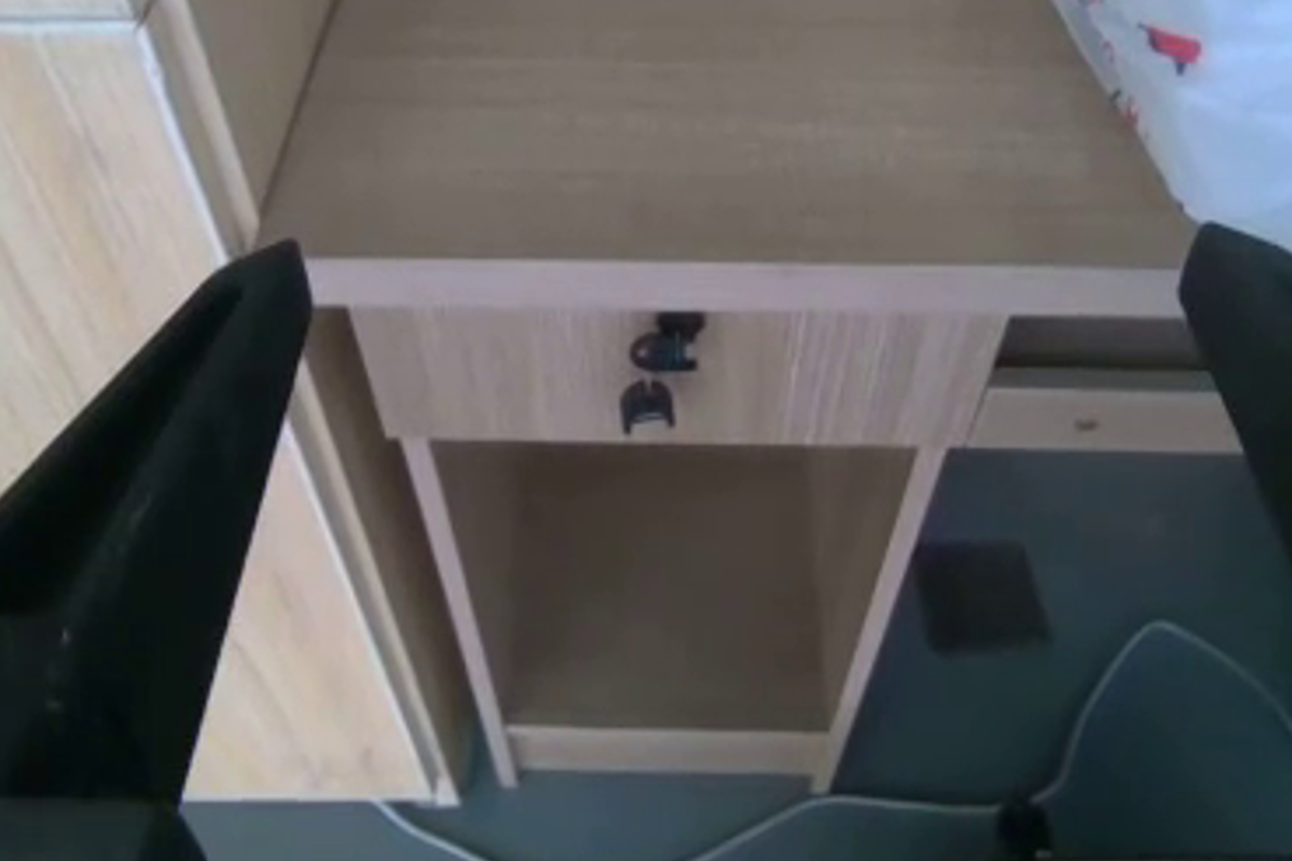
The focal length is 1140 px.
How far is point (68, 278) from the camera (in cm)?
46.5
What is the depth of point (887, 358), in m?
0.519
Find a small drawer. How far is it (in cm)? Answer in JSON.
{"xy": [481, 372], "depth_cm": 52.4}
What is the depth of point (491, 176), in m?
0.486
